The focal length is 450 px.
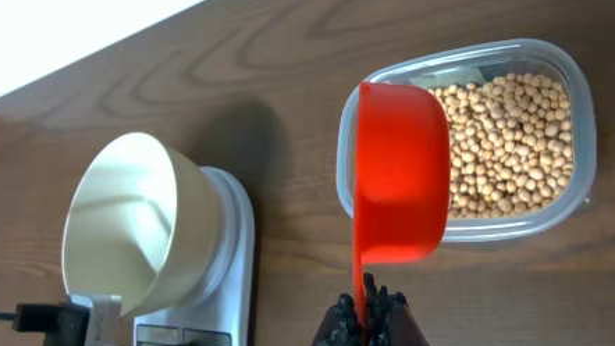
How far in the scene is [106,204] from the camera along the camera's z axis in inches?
18.84

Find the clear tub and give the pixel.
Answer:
(582, 110)

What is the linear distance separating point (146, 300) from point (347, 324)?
0.314 metres

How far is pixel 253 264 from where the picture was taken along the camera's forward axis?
1.443 feet

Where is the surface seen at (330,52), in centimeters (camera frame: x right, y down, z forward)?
(2.4, -11.9, 44.7)

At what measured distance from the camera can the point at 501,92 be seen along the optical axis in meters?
0.275

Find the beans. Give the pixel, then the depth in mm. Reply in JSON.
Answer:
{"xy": [512, 138], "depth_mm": 262}

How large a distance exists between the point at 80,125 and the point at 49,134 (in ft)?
0.311

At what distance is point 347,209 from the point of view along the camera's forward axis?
304mm

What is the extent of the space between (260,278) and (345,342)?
0.361 m

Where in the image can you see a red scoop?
(398, 167)

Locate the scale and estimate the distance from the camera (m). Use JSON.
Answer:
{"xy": [233, 275], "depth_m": 0.422}

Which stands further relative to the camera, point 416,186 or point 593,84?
point 593,84

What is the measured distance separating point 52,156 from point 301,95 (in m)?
0.501

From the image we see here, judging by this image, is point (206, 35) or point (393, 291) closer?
point (393, 291)

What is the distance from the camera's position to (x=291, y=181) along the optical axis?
1.435ft

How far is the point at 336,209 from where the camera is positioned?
39.7 cm

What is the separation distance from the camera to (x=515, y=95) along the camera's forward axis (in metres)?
0.270

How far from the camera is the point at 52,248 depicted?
68.5 centimetres

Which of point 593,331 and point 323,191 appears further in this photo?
point 323,191

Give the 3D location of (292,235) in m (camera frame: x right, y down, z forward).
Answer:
(-0.012, 0.058, 0.420)
